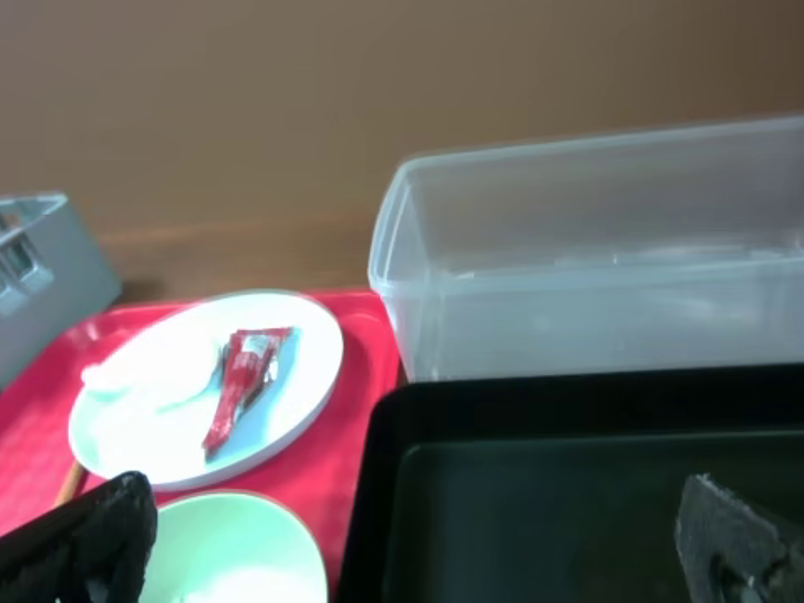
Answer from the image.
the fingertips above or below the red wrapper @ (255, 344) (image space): below
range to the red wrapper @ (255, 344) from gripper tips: 33.0 cm
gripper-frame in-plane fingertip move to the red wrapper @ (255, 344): left 12.0 cm, down 12.6 cm
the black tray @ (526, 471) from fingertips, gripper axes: right 5.8 cm, down 13.3 cm, forward 15.4 cm
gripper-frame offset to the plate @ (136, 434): left 18.4 cm, down 15.5 cm, forward 21.1 cm
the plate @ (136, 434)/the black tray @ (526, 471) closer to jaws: the black tray
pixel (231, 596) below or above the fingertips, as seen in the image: below
